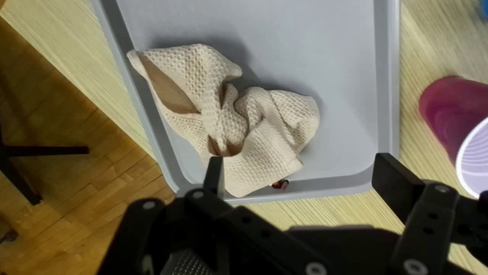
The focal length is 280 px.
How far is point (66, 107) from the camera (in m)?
1.253
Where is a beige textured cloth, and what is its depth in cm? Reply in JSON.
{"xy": [254, 128], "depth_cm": 29.2}
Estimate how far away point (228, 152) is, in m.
0.292
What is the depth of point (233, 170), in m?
0.294
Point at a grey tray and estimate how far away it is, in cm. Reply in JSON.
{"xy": [314, 48], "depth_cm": 30.3}
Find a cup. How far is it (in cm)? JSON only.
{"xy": [453, 102], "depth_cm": 25.2}
